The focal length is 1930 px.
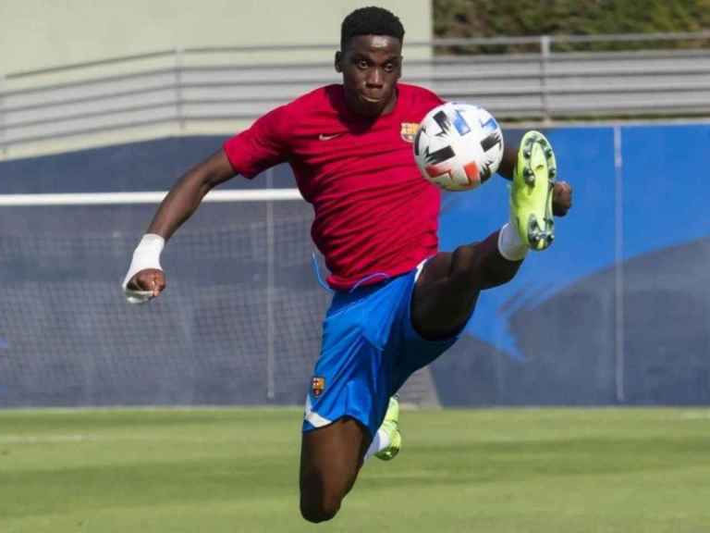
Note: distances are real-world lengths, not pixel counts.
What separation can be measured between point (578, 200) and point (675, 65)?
4.24 m

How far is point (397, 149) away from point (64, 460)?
697 cm

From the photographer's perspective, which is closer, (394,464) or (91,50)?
(394,464)

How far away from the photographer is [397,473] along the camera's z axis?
13055 millimetres

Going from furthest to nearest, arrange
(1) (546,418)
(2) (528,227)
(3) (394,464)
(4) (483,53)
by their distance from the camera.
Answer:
1. (4) (483,53)
2. (1) (546,418)
3. (3) (394,464)
4. (2) (528,227)

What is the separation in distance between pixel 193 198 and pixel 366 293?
34.8 inches

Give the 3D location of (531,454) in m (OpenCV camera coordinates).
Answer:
(1.32, 1.41, 14.50)

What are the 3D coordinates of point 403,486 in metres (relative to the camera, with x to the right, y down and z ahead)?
(0.31, 1.38, 12.16)

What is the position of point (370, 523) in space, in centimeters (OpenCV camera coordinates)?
(8, 135, 1012)

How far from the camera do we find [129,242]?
21924 mm

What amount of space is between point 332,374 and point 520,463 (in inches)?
221

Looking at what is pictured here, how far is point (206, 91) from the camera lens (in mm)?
25295

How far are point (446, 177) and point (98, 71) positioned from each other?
2026 centimetres

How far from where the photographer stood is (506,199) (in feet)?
70.9

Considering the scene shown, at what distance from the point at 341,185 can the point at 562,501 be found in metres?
3.31

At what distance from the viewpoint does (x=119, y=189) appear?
22.7 m

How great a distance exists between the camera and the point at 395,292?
8.32 m

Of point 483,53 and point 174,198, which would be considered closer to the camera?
point 174,198

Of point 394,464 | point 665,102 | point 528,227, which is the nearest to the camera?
point 528,227

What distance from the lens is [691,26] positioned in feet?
113

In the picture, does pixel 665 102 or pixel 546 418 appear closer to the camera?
pixel 546 418

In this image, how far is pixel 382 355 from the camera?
832 centimetres

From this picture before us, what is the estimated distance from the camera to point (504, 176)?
8.30 meters
